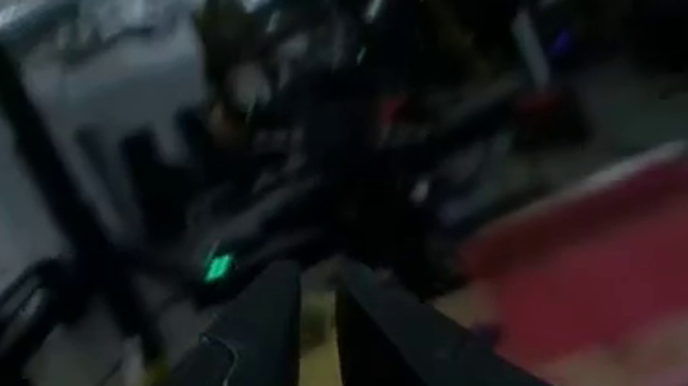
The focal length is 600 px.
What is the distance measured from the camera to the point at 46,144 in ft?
2.271

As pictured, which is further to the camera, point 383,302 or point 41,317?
point 41,317

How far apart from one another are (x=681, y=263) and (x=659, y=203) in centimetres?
20.8

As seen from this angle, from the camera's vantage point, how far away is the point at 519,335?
1.764 feet

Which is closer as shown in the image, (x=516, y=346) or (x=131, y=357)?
(x=516, y=346)

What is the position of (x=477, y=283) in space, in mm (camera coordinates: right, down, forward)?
(148, 103, 708)

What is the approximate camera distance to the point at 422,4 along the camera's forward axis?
1.337 meters

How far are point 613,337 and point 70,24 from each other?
476.2 centimetres

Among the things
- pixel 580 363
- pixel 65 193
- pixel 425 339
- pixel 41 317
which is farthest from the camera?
pixel 41 317

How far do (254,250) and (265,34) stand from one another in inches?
145.91

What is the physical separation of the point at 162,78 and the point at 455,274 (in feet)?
13.878

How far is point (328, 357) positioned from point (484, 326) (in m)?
0.198

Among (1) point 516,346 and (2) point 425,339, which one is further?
(1) point 516,346

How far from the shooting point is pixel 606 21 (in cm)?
466.1

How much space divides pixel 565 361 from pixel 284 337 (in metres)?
0.506

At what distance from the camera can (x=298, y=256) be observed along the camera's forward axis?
1.071 meters

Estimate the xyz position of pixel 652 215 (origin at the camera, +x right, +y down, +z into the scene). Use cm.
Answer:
(33.4, 2.5, 70.7)

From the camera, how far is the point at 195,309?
1.075 metres

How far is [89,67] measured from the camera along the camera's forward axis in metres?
4.495

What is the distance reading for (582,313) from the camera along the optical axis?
0.527 metres

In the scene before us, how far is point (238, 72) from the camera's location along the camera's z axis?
458.4 centimetres

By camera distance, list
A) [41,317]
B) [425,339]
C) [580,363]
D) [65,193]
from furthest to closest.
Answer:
[41,317]
[65,193]
[580,363]
[425,339]

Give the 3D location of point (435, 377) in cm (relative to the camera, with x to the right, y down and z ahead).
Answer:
(1.0, 2.0, 6.7)
